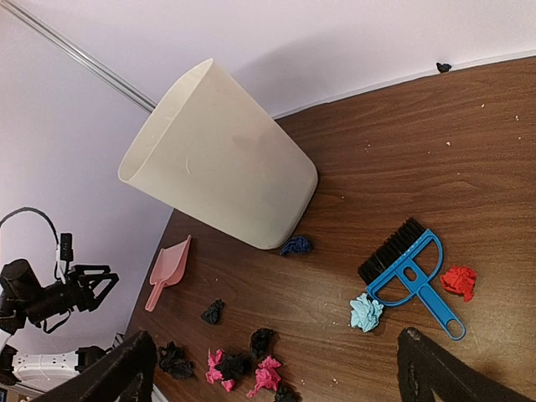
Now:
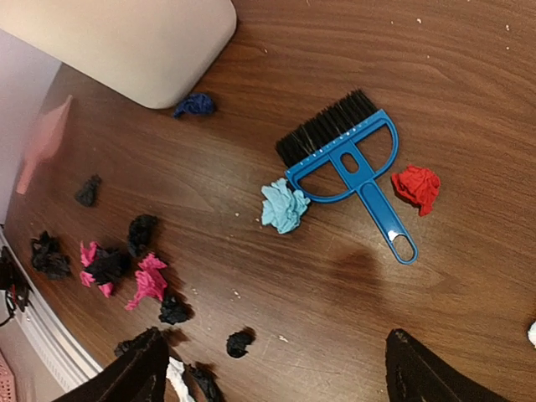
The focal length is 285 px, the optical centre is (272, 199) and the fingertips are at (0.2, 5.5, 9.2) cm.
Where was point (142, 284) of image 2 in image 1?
[261, 377]
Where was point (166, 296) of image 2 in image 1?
[279, 386]
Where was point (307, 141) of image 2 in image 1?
[379, 263]
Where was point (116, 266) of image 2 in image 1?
[240, 366]
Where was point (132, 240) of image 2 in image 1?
[254, 346]
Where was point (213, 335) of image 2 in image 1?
out of view
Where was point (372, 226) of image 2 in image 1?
[430, 317]
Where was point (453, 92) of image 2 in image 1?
[480, 197]
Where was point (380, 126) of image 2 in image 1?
[429, 241]
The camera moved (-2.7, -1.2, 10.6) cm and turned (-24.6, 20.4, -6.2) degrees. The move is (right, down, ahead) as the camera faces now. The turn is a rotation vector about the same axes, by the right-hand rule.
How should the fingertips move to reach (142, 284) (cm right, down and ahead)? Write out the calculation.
Same point in image 1: (261, 377)
Lens distortion: too large to triangulate
Depth by eye ≈ 26.7 cm
Right of the camera ≈ -13.5 cm
Down from the camera ≈ 8.9 cm
Offset = (right, down, depth) - fingertips = (-13.5, 8.9, 26.7) - (0.2, 5.5, 9.2) = (-13.7, 3.4, 17.5) cm
Between the fingers? no
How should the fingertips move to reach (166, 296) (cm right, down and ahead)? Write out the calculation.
Same point in image 1: (279, 386)
Lens distortion: too large to triangulate
Depth by eye ≈ 27.2 cm
Right of the camera ≈ -11.1 cm
Down from the camera ≈ 10.1 cm
Offset = (right, down, depth) - fingertips = (-11.1, 10.1, 27.2) - (0.2, 5.5, 9.2) = (-11.3, 4.6, 18.0) cm
Between the fingers? no
